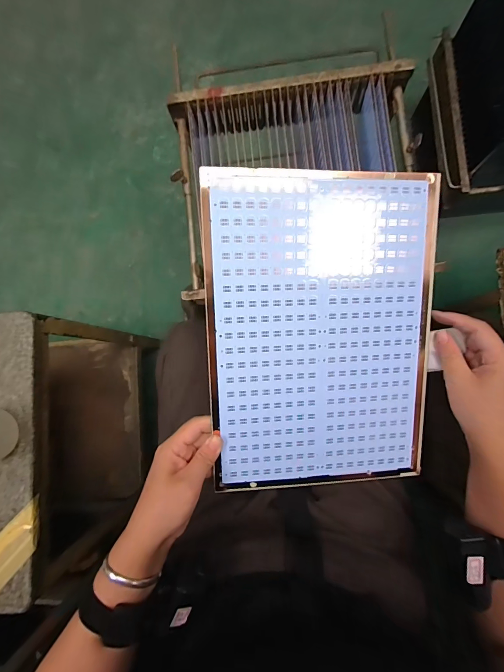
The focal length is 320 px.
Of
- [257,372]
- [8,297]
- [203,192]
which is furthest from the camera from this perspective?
[8,297]

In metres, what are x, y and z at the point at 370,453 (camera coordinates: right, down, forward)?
(0.130, 0.128, 0.345)

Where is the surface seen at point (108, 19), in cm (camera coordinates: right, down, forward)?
(-49.7, -110.1, 109.7)

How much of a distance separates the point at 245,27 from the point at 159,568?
145.2 centimetres

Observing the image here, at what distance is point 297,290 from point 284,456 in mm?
174

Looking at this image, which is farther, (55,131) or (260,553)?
(55,131)

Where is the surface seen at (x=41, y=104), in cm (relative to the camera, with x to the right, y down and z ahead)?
(-71.5, -78.9, 107.3)

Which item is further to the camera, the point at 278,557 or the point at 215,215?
the point at 278,557

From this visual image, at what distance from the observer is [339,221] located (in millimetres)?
302

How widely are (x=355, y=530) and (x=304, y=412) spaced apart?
0.172 meters

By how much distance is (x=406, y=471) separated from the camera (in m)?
0.357

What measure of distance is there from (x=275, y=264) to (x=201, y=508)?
1.034ft

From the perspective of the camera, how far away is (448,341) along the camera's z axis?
323 millimetres

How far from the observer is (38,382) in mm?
464

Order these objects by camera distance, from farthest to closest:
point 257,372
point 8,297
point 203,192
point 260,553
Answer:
point 8,297 → point 260,553 → point 257,372 → point 203,192

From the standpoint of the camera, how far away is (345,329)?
1.039 feet

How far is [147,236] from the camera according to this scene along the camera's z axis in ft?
3.137

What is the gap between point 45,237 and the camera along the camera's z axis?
1008mm

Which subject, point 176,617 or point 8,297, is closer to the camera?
point 176,617

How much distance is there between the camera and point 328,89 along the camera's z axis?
527 millimetres

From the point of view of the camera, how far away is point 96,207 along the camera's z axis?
3.275 feet

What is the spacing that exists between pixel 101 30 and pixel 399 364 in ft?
4.920

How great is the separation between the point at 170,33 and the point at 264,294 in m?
1.284
